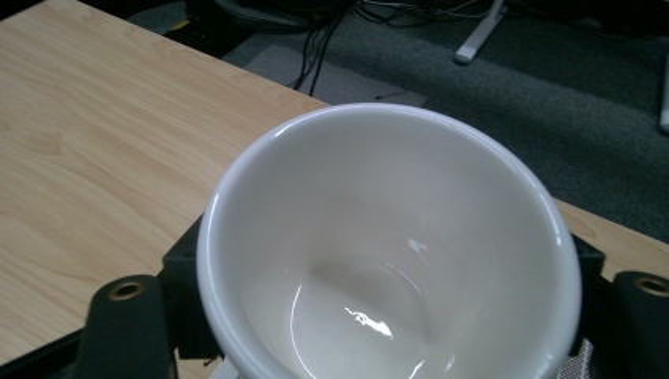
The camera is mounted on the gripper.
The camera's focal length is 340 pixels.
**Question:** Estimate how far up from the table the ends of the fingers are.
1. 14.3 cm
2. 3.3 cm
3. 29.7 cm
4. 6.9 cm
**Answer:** 1.

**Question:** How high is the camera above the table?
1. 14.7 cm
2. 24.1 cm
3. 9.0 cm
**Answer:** 2.

